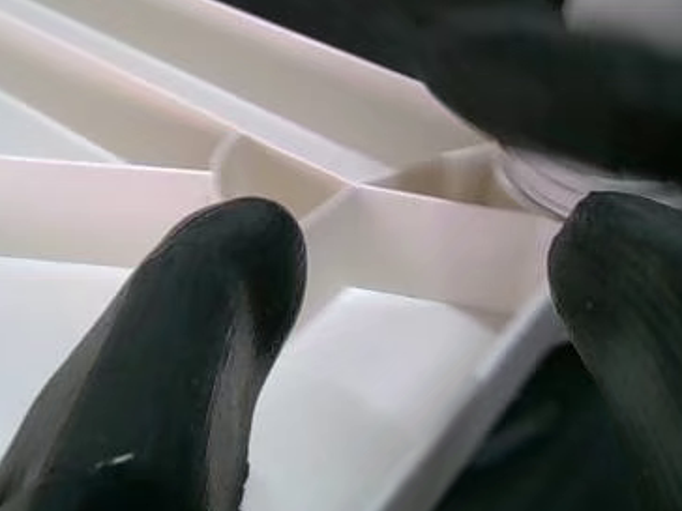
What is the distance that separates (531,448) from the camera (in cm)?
17.5

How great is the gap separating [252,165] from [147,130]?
0.153 feet

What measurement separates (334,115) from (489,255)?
0.265 feet

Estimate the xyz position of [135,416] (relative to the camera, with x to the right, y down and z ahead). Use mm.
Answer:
(-16, 12, 61)

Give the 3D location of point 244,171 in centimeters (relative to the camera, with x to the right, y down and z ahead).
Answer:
(-2.6, -2.3, 20.9)

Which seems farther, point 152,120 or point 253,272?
point 152,120

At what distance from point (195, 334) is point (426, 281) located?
0.133 m

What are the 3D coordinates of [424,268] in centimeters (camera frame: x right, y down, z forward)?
(2.1, 0.3, 19.5)

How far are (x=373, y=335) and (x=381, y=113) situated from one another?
0.078m

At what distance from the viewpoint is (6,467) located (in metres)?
0.065

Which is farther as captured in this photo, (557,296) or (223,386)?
(557,296)

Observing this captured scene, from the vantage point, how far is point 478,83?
6.66 inches

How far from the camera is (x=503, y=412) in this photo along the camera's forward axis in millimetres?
181

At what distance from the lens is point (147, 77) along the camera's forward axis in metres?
0.274

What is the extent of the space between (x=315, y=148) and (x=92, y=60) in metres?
0.079

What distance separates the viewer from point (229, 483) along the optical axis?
70mm

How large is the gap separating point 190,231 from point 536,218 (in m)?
0.115

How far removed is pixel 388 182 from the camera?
0.692ft

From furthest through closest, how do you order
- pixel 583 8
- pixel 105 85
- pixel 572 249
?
pixel 105 85, pixel 583 8, pixel 572 249

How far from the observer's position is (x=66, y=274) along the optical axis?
193 millimetres

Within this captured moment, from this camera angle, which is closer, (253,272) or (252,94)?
(253,272)

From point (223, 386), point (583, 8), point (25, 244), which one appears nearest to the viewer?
point (223, 386)

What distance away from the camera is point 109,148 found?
0.801 ft
